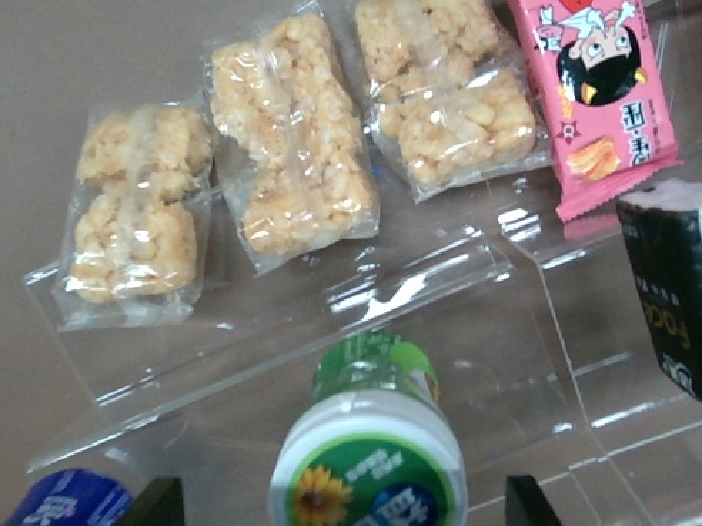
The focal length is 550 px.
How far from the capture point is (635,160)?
0.752 ft

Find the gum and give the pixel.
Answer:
(367, 471)

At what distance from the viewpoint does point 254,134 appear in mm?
268

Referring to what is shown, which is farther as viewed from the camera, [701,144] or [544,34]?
[701,144]

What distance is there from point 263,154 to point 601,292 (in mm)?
195

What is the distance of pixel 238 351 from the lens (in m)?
0.320

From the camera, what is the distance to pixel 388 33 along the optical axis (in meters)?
0.261

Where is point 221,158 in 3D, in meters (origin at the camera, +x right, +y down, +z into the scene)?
(-0.064, -0.052, 0.282)

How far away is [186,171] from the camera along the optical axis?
27.5cm

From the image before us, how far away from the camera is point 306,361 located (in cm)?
31.7

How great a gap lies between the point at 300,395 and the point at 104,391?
4.62 inches

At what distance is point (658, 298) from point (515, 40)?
0.151 metres

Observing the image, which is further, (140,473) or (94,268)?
(140,473)

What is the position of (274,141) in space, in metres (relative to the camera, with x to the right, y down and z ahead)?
(-0.035, -0.056, 0.263)

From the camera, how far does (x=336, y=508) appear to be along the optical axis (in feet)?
0.478

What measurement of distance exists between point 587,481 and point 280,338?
20.3cm

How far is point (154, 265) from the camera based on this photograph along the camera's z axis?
0.258 meters

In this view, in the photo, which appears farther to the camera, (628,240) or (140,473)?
(140,473)
